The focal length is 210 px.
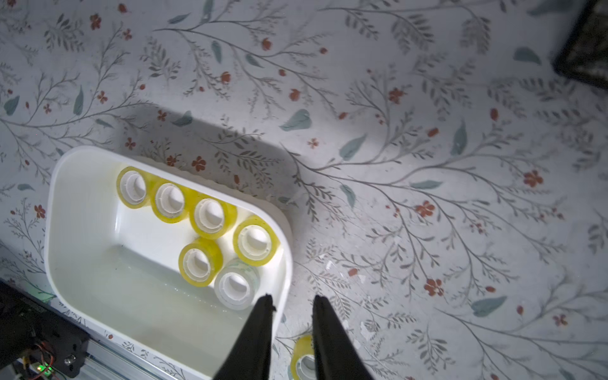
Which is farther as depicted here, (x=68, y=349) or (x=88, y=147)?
(x=68, y=349)

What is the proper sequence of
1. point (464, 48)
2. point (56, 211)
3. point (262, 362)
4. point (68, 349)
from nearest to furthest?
point (262, 362), point (464, 48), point (56, 211), point (68, 349)

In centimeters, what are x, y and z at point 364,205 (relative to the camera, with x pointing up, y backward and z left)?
(-1.9, -21.9, -7.1)

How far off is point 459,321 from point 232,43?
354 millimetres

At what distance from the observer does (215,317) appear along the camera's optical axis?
259mm

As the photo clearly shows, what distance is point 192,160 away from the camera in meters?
0.248

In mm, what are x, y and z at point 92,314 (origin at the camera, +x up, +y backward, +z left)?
(-123, -218, 207)

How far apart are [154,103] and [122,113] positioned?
46 mm

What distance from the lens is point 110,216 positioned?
10.43 inches

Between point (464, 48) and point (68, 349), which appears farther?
point (68, 349)

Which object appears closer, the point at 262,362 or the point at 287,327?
the point at 262,362

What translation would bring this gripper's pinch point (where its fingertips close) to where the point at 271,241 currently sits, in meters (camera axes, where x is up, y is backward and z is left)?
(-0.004, -0.128, 0.025)

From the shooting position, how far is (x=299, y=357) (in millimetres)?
232

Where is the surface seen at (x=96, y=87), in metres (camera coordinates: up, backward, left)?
(0.111, -0.260, 0.243)

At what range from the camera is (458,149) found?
0.651 ft

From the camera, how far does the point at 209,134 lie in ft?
0.788

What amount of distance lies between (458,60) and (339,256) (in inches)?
8.08

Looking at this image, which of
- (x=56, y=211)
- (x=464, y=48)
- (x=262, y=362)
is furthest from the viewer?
(x=56, y=211)

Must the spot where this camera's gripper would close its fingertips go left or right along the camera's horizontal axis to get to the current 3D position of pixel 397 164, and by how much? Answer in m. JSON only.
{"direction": "right", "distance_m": 0.100}

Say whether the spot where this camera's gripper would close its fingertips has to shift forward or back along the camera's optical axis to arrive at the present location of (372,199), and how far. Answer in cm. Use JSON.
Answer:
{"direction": "forward", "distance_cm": 12.2}

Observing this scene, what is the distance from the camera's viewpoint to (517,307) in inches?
8.04

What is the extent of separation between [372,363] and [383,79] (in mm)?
280

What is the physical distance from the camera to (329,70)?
0.690 ft

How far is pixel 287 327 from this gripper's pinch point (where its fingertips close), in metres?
0.187

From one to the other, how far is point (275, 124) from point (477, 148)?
194mm

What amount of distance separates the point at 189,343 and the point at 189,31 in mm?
314

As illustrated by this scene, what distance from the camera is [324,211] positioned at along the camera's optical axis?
227 millimetres
